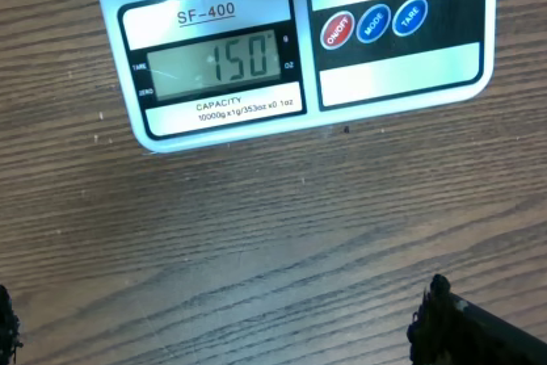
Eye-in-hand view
Measure the display for me, longest side.
about 0.052 m

What's the actual width across the display?
about 0.020 m

How far back from the lens is the display?
about 0.173 m

